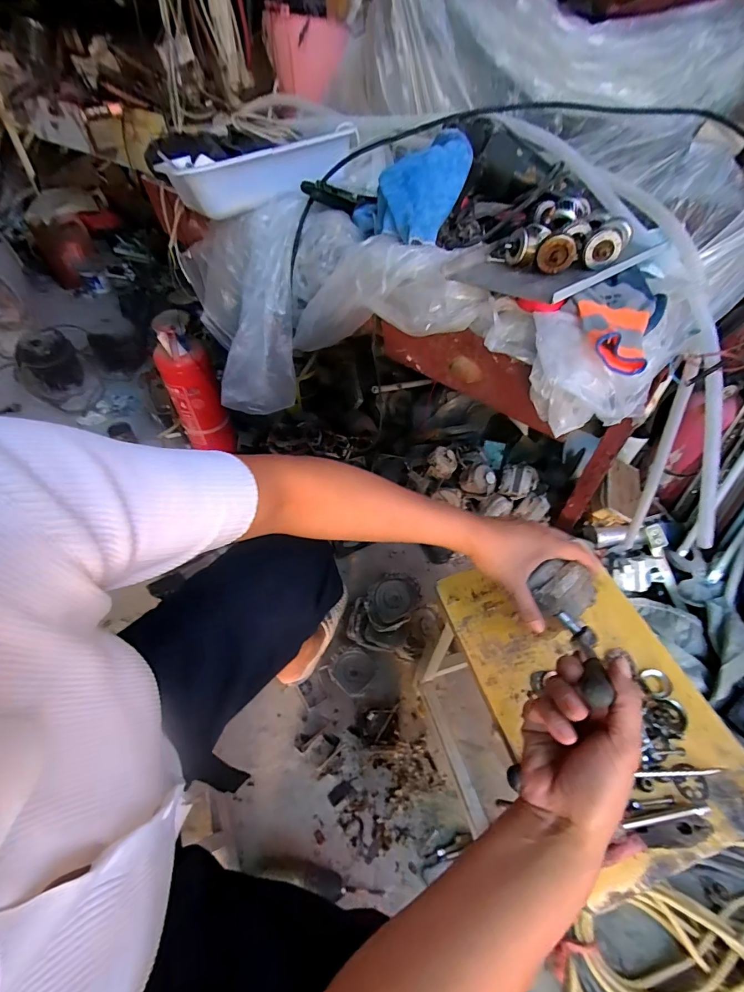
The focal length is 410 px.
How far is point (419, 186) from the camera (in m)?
0.556
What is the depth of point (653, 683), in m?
0.472
